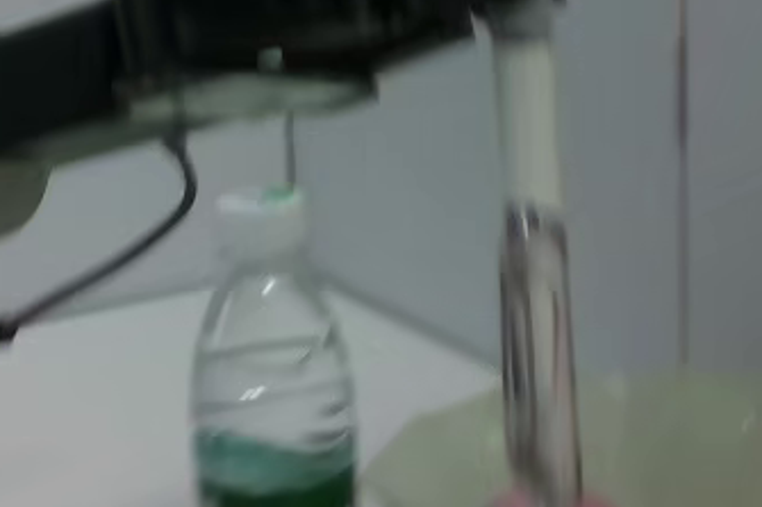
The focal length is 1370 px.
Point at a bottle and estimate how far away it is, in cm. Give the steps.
Pixel: (269, 376)
Endpoints: (194, 424), (353, 419)
Size in pixels = sqrt((353 - 194)**2 + (424 - 419)**2) = 159 px
Real size ~ 5.7 cm
Depth = focal length * real size / size in pixels = 1370 * 5.7 / 159 = 49.1 cm
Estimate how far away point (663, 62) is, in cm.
65.2
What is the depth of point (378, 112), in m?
0.889
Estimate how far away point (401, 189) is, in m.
0.877
